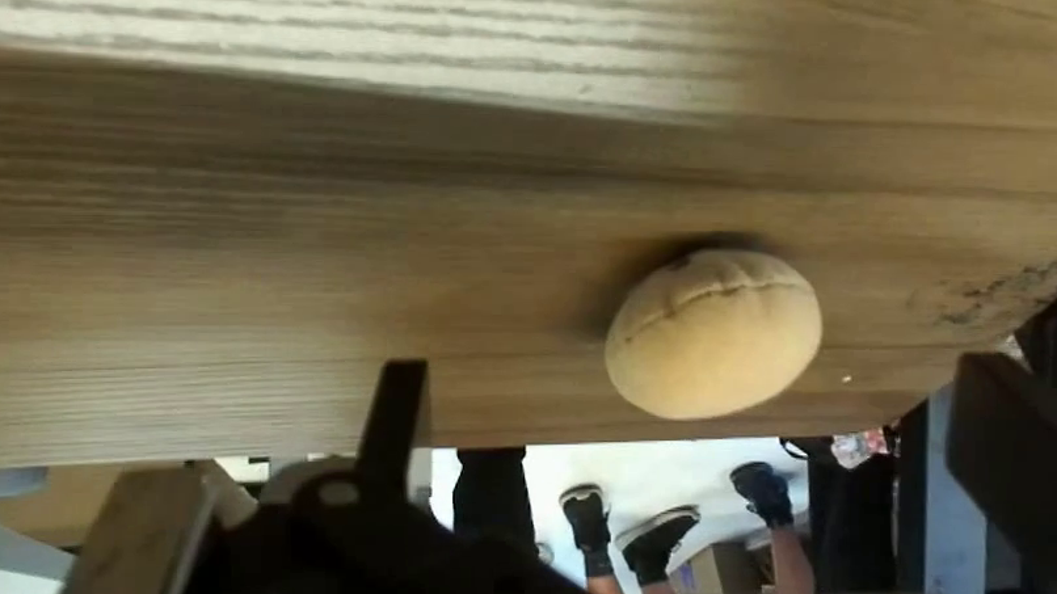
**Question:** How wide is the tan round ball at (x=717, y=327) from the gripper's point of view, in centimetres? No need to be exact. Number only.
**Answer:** 5

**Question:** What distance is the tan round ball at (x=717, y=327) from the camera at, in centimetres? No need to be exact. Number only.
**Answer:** 20

